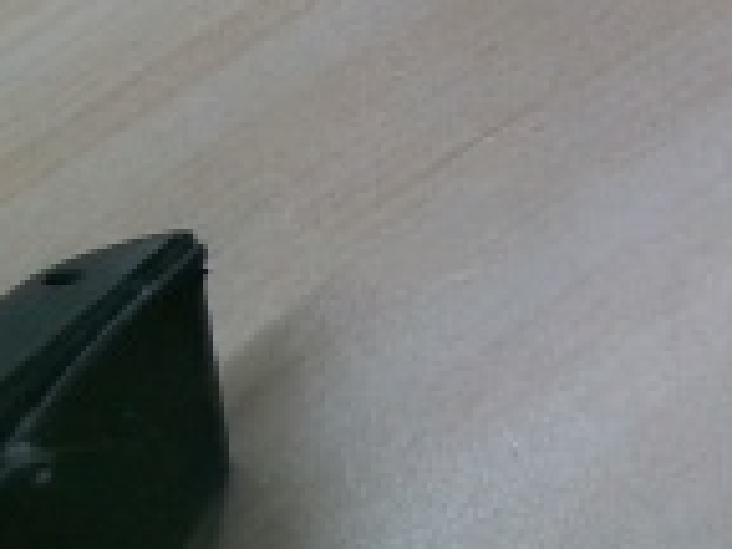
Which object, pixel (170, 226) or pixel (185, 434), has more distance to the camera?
Pixel (170, 226).
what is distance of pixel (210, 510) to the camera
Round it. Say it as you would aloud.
Ten centimetres.
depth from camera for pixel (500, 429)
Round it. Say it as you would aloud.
Ten centimetres.
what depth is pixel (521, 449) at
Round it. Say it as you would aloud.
Ten centimetres.
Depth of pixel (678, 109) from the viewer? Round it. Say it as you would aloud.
Eleven centimetres.
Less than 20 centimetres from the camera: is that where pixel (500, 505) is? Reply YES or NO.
YES.
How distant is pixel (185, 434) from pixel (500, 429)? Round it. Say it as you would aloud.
Three centimetres.
